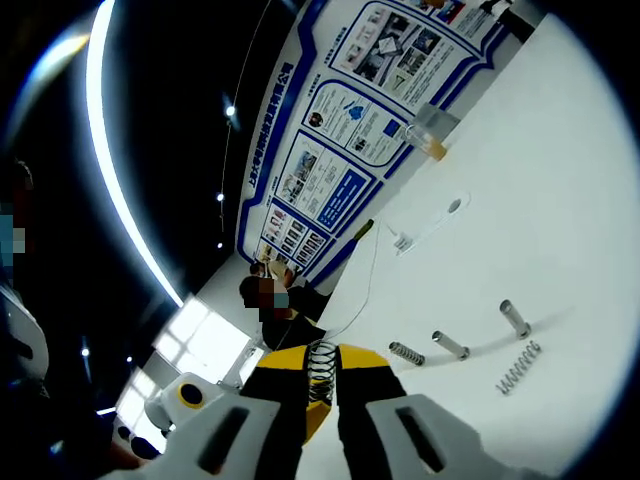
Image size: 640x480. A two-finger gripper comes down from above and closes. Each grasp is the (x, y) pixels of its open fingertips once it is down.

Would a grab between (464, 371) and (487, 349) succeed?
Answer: No

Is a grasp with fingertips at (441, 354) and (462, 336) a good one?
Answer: Yes

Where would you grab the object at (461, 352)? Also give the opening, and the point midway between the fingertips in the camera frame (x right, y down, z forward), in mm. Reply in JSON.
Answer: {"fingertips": [[442, 359], [460, 332]], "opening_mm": 34, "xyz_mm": [137, 105, 175]}

